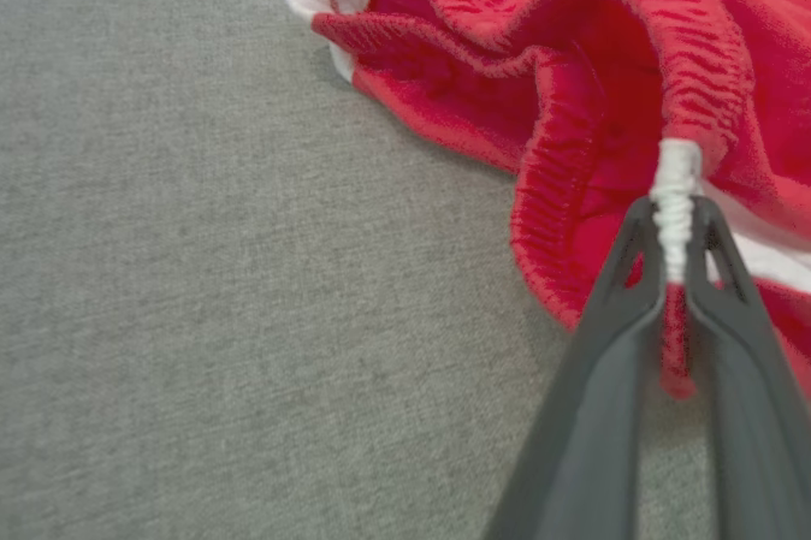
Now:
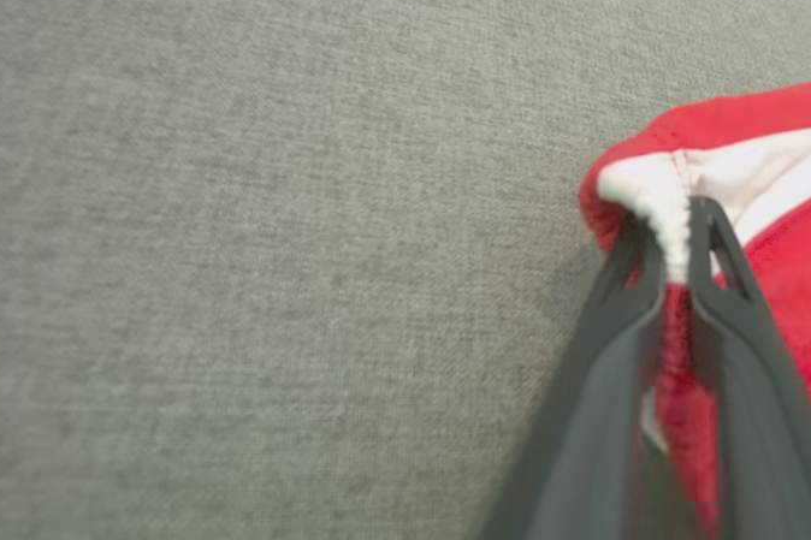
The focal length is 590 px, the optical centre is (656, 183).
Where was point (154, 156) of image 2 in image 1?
[35, 194]
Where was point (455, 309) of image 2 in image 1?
[279, 227]
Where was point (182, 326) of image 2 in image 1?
[77, 286]
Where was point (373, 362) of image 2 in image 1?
[221, 273]
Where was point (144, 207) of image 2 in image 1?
[36, 225]
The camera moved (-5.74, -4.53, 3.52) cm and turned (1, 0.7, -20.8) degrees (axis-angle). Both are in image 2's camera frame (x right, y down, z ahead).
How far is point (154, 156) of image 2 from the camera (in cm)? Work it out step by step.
In image 1: (35, 194)
Lens distortion: too large to triangulate
Depth by eye ≈ 10.2 cm
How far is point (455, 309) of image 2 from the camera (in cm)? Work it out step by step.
In image 1: (279, 227)
Lens distortion: small
Without the rotation = (279, 227) rotated by (-1, -0.7, 20.8) degrees = (276, 98)
Shift in y = 98 - 309 = -211 px
Pixels from centre = 98 - 183 = -85 px
Depth = (focal length × move down - pixels from centre × move ahead) / shift = (590 × (-4.53) - (-85) × 3.52) / (-211) = (-2672.7 - (-299.2)) / (-211) = -2373.5 / (-211) = 11.2 cm
